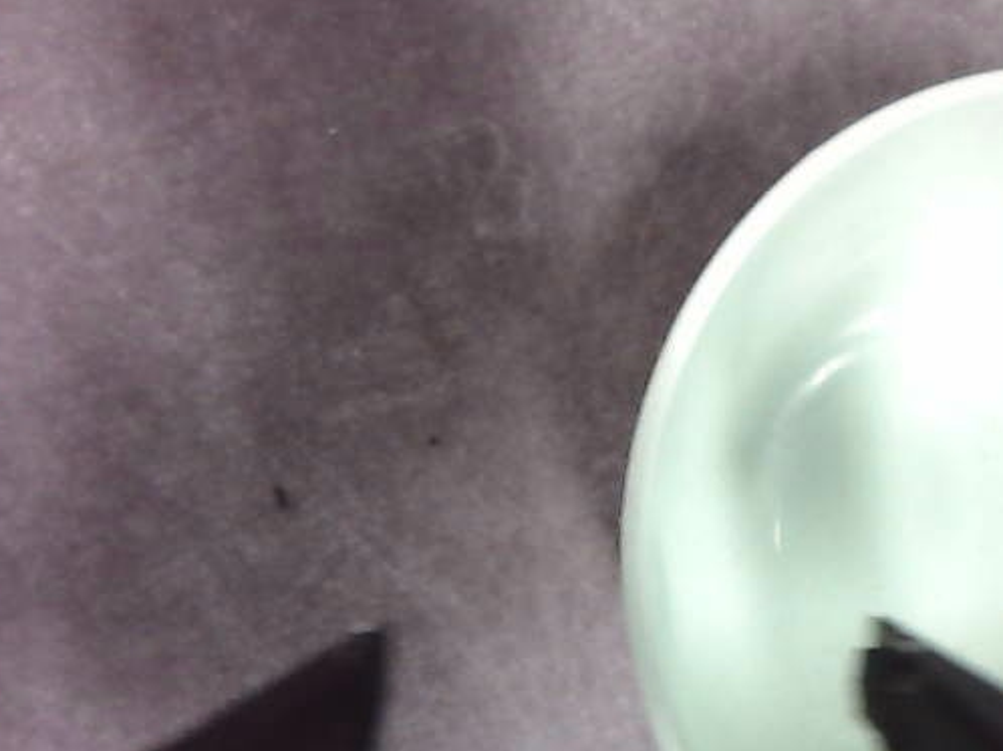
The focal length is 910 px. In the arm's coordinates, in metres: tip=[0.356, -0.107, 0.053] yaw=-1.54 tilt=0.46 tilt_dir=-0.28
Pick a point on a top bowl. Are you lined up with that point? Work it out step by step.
Top bowl: at (949, 403)
Where the gripper would land: (626, 651)
Offset right in the image: about 0.070 m
Offset up in the image: about 0.043 m
Image right, in the arm's axes = (cos(yaw), sin(yaw)) = (cos(-1.54), sin(-1.54)) = (0.031, -1.000)
Image up, in the arm's axes = (-sin(yaw), cos(yaw)) = (1.000, 0.031)
Move = offset right * image right + offset up * image up = 0.070 * (0.031, -1.000) + 0.043 * (1.000, 0.031) = (0.045, -0.069) m
Goal = tip + move = (0.356, -0.107) + (0.045, -0.069) = (0.401, -0.176) m
Length of the move = sqrt(0.045^2 + (-0.069)^2) = 0.082 m
Lined up (within 0.02 m)? 0.082 >= 0.02, so no
